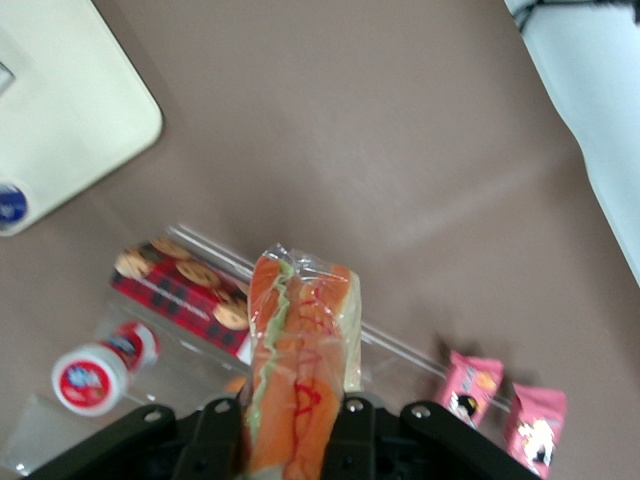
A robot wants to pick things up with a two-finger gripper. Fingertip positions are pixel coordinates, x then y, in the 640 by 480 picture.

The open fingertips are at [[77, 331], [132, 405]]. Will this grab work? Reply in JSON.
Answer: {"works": true}

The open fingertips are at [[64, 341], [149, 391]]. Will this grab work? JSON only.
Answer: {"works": true}

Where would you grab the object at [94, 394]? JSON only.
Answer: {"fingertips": [[77, 334], [135, 400]]}

